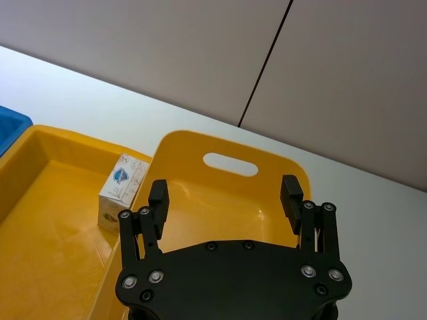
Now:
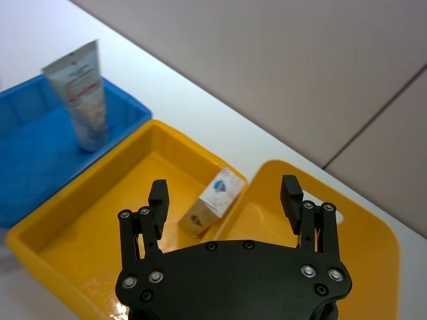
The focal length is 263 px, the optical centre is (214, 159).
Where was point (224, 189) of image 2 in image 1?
[126, 177]
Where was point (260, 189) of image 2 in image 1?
[174, 164]
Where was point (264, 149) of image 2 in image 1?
[176, 123]
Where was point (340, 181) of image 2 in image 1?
[257, 134]
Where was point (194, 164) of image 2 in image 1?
[98, 160]
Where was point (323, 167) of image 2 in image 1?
[238, 125]
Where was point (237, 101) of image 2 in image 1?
[136, 81]
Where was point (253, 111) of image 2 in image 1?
[155, 88]
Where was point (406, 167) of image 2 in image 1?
[306, 104]
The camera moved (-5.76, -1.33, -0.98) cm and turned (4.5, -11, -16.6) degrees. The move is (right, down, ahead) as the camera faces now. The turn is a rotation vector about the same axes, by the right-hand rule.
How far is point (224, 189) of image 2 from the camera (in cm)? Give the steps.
In image 1: (126, 177)
Lens distortion: small
Corrected for the turn = (126, 177) rotated by (-4.5, 11, 16.6) degrees = (174, 179)
Parallax in x = 174 - 224 = -50 px
Pixels from centre = 174 - 214 = -40 px
Depth = (focal length * move right - pixels from centre * move ahead) / parallax = (263 * (-5.76) - (-40) * (-0.98)) / (-50) = (-1514.88 - 39.2) / (-50) = -1554.08 / (-50) = 31.1 cm
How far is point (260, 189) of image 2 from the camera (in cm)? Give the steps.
In image 1: (174, 164)
Lens distortion: small
Corrected for the turn = (174, 164) rotated by (-4.5, 11, 16.6) degrees = (221, 180)
Parallax in x = 221 - 260 = -39 px
Pixels from centre = 221 - 214 = 7 px
Depth = (focal length * move right - pixels from centre * move ahead) / parallax = (263 * (-5.76) - 7 * (-0.98)) / (-39) = (-1514.88 - (-6.86)) / (-39) = -1508.02 / (-39) = 38.7 cm
